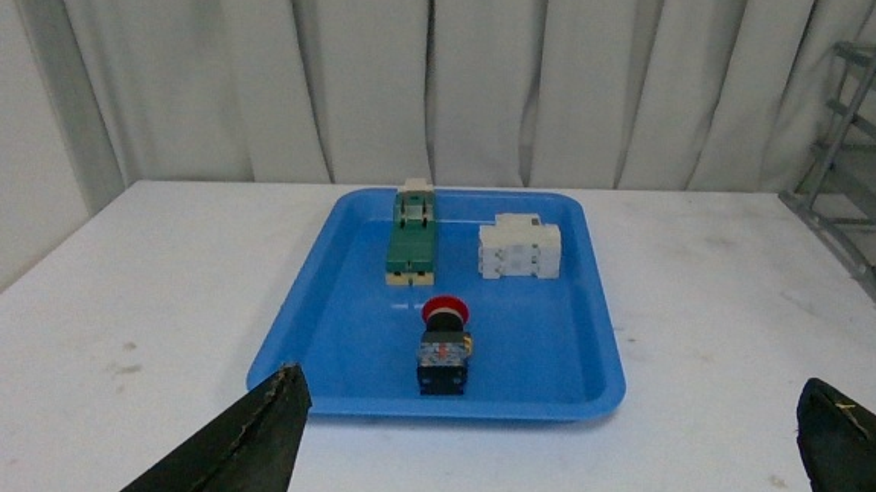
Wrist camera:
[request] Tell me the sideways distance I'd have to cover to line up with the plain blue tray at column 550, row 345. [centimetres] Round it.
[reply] Right 4 centimetres.
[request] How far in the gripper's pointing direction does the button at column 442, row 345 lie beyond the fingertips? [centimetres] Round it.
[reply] 28 centimetres.
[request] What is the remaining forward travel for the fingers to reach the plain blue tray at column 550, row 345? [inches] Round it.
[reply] 13 inches.
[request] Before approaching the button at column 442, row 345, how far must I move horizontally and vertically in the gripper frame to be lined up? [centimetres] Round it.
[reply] Left 4 centimetres, down 22 centimetres.
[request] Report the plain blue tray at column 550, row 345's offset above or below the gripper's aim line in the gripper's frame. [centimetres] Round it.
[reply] Down 26 centimetres.
